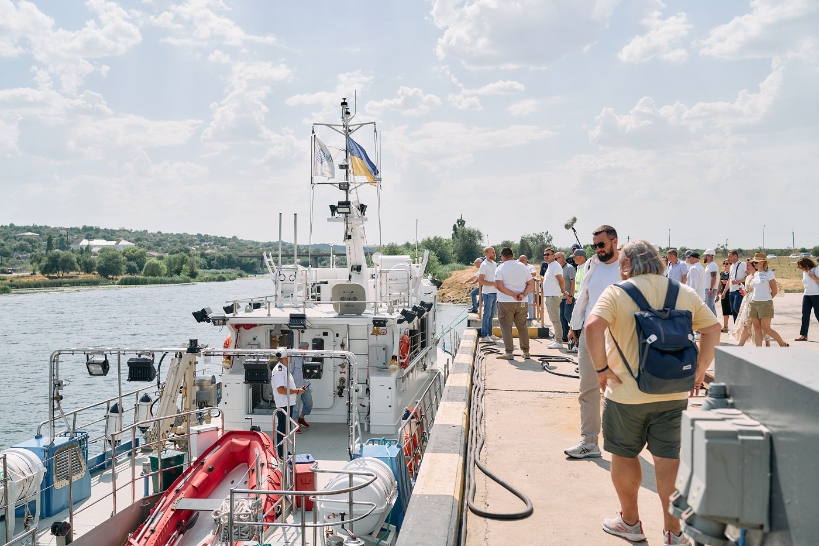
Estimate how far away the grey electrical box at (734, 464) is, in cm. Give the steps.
Edge pixels: (740, 414), (740, 527)
Physical size ≈ 33.0 cm
Size in the image = 527 - 414 = 113 px
Focal length ≈ 590 px
Depth = focal length · physical size / size in the image = 590 · 33.0 / 113 = 172.3 cm
